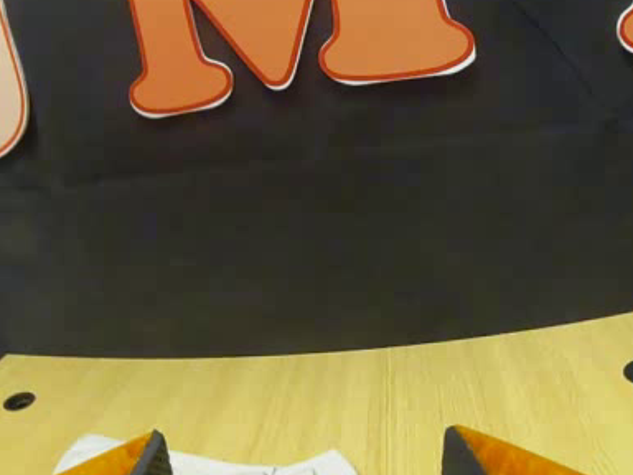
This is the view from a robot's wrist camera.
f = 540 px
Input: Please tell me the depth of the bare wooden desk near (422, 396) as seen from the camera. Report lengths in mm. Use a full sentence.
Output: The bare wooden desk near (422, 396) has a depth from the camera of 561 mm.
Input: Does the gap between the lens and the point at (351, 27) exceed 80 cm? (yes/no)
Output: No
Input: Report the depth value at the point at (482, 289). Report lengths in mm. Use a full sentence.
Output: In camera coordinates, the point at (482, 289) has a depth of 616 mm.
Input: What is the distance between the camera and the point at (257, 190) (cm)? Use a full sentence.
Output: The point at (257, 190) has a depth from the camera of 57.2 cm.
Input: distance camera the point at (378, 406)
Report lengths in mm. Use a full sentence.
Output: The point at (378, 406) appears at a camera distance of 558 mm.
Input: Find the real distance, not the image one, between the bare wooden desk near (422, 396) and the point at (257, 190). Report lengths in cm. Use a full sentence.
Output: A straight line from the bare wooden desk near (422, 396) to the point at (257, 190) would be 32.0 cm long.
